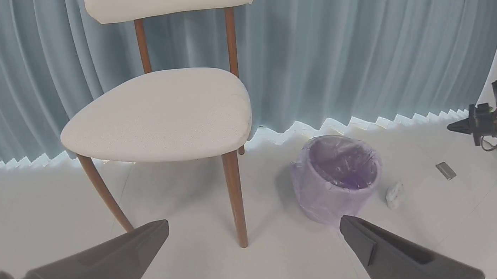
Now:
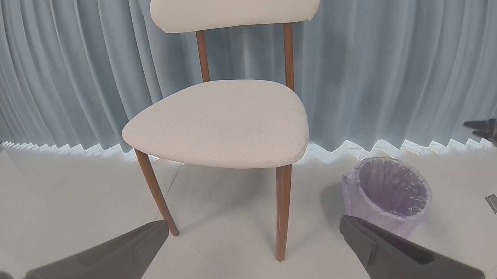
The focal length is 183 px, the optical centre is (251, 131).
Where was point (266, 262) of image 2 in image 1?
[231, 251]
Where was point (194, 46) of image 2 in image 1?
[133, 37]
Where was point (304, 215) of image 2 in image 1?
[262, 198]
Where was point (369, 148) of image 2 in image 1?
[318, 127]
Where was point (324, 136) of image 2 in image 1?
[273, 118]
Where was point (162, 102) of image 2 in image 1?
[101, 99]
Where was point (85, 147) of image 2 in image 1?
[32, 159]
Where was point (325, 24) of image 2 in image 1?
[268, 9]
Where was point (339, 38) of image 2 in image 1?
[282, 22]
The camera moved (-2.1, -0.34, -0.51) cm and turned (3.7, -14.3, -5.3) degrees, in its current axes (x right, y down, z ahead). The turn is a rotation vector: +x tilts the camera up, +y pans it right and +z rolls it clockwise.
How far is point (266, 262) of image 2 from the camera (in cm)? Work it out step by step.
Match in image 1: (231, 251)
Lens distortion: too large to triangulate
Depth ≈ 50.3 cm
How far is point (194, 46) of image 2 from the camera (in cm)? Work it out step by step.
Match in image 1: (133, 37)
Lens distortion: too large to triangulate
Depth ≈ 64.0 cm
